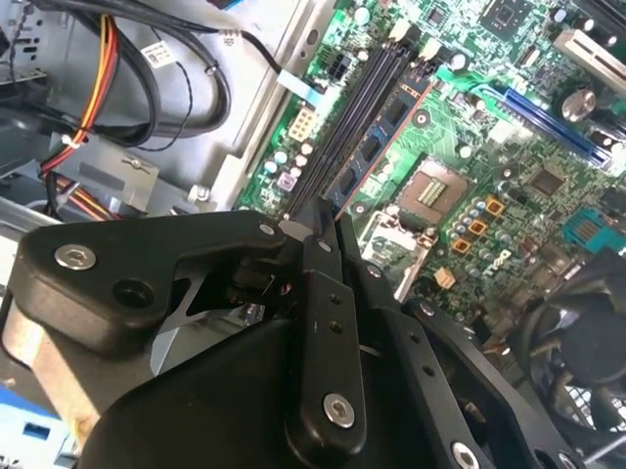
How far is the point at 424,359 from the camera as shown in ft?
0.27

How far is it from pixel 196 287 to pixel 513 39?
238 millimetres

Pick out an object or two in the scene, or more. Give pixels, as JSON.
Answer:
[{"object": "ram", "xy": [380, 147]}]

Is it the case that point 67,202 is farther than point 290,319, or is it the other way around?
point 67,202

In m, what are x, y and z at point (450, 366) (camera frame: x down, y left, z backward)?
(0.035, -0.036, -0.101)

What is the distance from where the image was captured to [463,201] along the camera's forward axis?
0.920ft

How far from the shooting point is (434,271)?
30.9 centimetres

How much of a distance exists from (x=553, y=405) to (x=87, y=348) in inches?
10.11

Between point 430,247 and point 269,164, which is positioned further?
point 430,247

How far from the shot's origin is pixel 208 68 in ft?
0.78

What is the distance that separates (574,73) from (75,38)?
0.32 m

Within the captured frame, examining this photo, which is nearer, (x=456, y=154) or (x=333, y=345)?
(x=333, y=345)

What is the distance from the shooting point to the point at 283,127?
0.26m

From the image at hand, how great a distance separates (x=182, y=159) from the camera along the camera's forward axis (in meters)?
0.28

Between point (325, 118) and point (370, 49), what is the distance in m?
0.05

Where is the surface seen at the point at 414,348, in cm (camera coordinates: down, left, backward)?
(2.5, -2.3, -8.6)

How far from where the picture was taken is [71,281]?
0.210ft

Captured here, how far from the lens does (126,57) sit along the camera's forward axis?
0.700 ft
